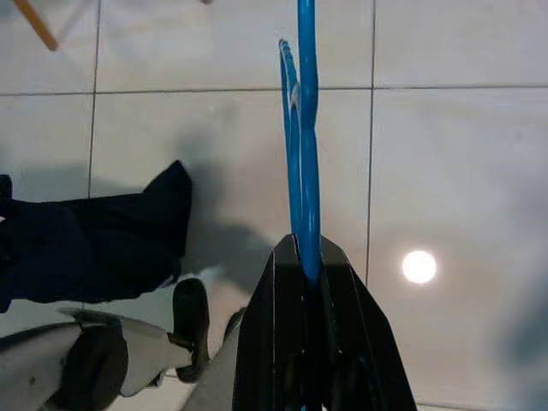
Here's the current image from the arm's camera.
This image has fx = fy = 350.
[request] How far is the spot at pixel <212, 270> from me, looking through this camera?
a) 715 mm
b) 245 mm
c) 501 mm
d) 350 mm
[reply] a
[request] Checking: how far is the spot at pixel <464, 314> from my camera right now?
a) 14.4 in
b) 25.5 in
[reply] b
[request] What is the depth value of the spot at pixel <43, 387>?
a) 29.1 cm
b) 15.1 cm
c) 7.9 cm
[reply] a
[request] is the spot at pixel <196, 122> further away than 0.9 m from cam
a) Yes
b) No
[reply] b
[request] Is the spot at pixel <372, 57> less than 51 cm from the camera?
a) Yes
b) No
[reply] b
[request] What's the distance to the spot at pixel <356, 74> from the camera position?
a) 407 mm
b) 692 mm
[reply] b
